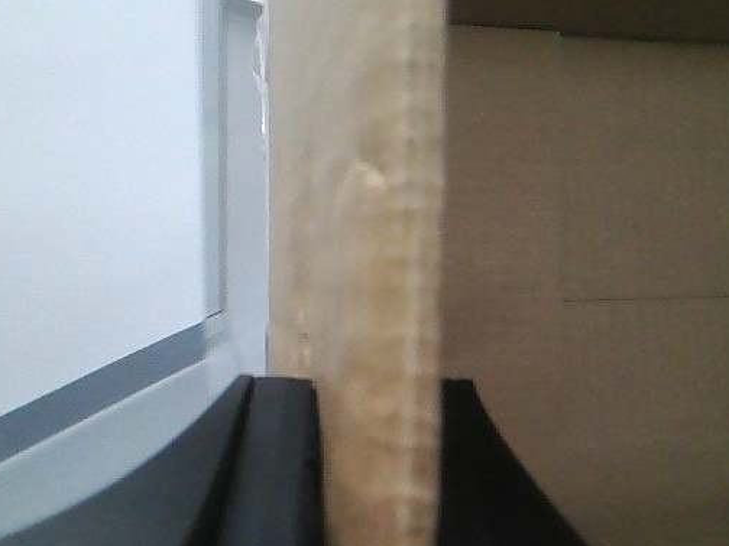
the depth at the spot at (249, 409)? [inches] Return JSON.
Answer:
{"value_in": 3.9}
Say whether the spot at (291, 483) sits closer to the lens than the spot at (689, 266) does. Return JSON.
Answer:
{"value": true}
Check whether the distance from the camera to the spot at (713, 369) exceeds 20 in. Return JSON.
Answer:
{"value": false}
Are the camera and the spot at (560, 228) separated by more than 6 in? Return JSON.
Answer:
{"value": true}
